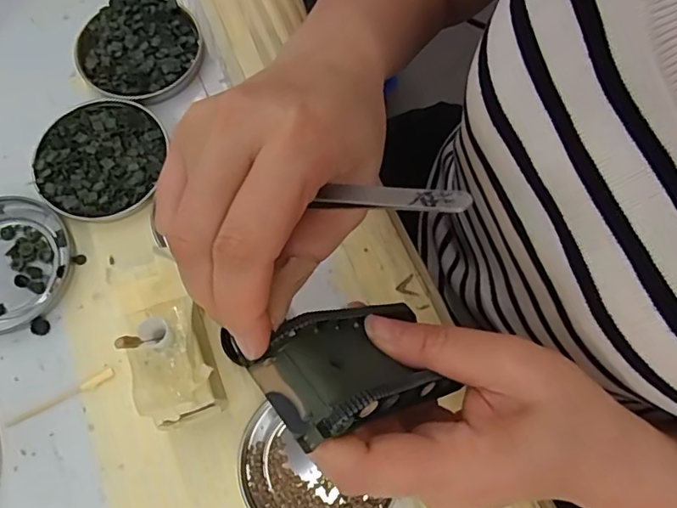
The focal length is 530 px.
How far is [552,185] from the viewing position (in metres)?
0.229

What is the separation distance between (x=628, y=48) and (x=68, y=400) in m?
0.307

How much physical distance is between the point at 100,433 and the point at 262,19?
0.268m

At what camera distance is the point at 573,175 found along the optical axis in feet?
0.720

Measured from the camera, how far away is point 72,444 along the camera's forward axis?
0.275 metres

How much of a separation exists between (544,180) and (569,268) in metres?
0.040

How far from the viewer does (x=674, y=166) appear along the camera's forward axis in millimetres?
194

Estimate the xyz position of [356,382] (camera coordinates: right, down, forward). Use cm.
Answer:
(0.6, 4.5, 18.7)

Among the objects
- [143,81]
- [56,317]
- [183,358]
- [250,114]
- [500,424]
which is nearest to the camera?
[250,114]

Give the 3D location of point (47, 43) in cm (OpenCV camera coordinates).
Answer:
(-20.3, -14.7, 36.9)

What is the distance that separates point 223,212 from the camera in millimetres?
167

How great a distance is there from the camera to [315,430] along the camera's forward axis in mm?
173

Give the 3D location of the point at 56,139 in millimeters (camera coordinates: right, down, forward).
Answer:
(-170, -69, 319)

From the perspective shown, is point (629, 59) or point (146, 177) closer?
point (629, 59)

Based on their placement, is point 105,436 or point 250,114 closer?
point 250,114

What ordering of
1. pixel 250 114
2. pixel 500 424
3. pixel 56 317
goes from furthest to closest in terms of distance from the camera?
pixel 56 317 > pixel 500 424 > pixel 250 114

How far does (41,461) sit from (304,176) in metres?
0.221

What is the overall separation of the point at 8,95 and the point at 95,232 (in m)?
0.151

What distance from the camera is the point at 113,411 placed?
0.279 metres

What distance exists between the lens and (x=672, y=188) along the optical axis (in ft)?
0.635

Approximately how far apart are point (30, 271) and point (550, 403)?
27.7cm

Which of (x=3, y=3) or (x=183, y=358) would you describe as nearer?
(x=183, y=358)

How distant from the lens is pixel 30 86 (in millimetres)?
381
